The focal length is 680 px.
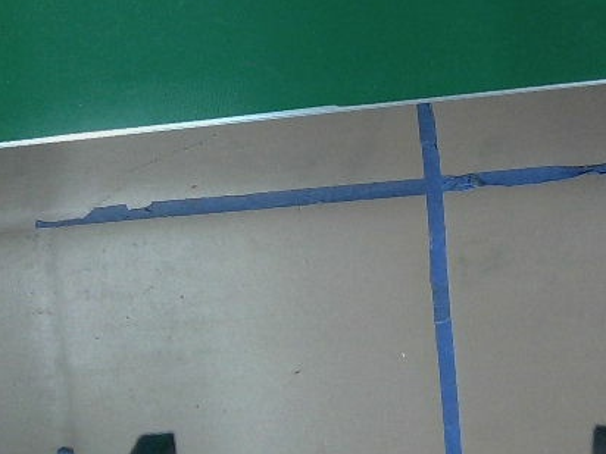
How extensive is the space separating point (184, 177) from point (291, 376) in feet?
0.463

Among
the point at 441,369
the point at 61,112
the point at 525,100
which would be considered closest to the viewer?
the point at 61,112

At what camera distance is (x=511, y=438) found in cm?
42.4

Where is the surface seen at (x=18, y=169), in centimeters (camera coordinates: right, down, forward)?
(-17.6, -3.6, 42.8)

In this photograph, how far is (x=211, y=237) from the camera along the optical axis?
1.391ft

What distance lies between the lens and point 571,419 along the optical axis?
1.377ft

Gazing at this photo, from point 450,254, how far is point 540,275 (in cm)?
5.5

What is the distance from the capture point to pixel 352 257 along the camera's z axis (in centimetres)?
41.8

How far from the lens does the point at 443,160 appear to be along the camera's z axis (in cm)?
40.6

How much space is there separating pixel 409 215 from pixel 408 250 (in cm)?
2.2

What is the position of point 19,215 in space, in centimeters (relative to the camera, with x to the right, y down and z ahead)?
(-17.6, -0.8, 43.2)

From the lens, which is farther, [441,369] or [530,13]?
[441,369]

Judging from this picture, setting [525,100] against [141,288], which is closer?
[525,100]

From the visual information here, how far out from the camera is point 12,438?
451 millimetres

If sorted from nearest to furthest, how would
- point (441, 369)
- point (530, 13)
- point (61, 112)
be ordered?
point (530, 13) < point (61, 112) < point (441, 369)

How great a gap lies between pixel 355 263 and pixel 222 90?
0.455 feet

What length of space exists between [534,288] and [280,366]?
0.537 ft

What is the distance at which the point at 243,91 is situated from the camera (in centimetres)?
34.3

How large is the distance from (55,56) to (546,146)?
278 mm

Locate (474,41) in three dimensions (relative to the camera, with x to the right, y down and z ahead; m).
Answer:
(0.084, -0.091, 0.330)

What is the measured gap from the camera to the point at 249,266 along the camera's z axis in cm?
42.4

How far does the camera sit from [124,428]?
44.4cm

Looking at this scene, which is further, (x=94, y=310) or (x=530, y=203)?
(x=94, y=310)
